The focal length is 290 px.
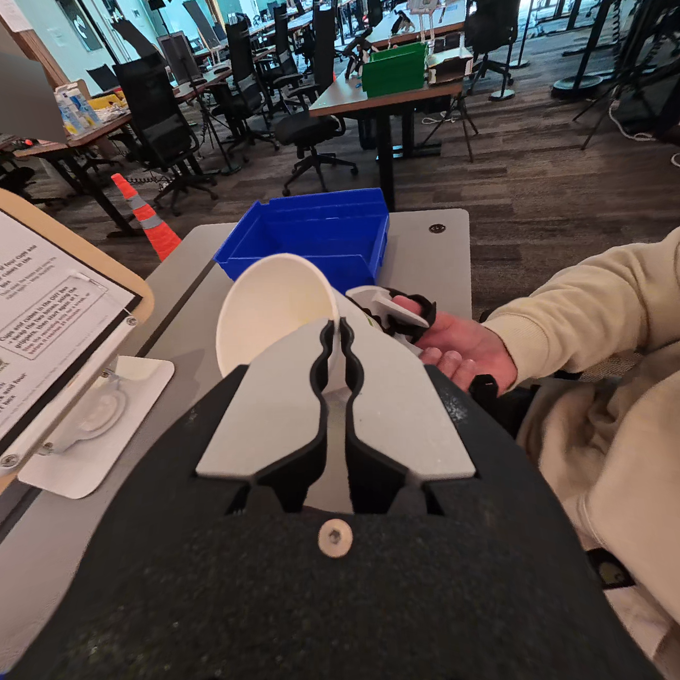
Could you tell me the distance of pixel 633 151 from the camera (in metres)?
1.933

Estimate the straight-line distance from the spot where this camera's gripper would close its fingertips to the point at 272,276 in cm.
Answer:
5.5

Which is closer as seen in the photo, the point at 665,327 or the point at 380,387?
the point at 380,387

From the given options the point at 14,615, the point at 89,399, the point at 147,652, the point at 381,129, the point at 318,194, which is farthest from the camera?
the point at 381,129

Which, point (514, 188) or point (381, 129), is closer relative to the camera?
point (381, 129)

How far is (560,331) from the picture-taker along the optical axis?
315 millimetres

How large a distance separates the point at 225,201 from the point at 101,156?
10.961 feet

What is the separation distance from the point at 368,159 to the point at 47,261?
9.460ft

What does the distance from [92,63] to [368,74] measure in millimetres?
6345

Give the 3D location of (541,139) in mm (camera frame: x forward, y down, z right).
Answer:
(2275, -1597, 1608)

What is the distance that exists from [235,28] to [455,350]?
12.700 feet

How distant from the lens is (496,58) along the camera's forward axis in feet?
12.485

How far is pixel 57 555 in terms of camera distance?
35.1 centimetres

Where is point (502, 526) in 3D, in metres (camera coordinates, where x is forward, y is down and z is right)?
(0.054, 0.035, 0.031)

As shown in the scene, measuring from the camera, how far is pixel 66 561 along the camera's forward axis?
0.345 m

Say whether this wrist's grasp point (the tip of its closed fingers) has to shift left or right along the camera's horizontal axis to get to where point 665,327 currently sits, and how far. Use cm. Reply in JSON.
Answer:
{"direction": "right", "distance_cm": 37.2}

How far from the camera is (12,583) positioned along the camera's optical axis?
0.341 m

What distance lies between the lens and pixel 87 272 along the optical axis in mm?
392

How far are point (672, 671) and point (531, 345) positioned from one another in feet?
1.016

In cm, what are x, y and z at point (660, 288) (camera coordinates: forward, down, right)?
(31.7, -5.8, 35.5)

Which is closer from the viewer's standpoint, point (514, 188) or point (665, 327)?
point (665, 327)

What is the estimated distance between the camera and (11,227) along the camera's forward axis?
34.7 centimetres

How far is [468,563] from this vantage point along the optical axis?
4.6cm

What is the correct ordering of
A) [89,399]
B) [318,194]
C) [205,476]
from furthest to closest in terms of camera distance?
[318,194]
[89,399]
[205,476]

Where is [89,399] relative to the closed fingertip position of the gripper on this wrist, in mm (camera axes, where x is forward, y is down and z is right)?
(348, 112, -430)

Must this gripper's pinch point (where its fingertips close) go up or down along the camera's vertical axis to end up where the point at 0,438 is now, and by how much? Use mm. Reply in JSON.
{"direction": "down", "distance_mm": 112}

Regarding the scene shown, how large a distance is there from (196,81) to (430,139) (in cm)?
250.9
